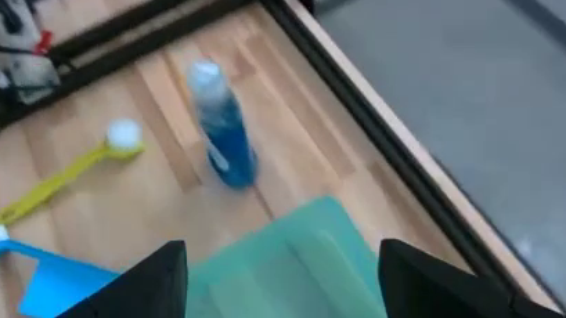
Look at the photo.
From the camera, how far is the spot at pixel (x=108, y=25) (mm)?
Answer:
About 595mm
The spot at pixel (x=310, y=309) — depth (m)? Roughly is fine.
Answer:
About 0.43m
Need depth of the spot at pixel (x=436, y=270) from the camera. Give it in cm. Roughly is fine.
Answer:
About 9cm
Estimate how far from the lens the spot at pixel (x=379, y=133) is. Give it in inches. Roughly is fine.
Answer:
About 20in
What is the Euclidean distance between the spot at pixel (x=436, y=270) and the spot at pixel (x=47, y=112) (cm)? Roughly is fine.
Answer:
About 58cm
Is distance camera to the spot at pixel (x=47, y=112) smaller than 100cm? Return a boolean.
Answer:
True
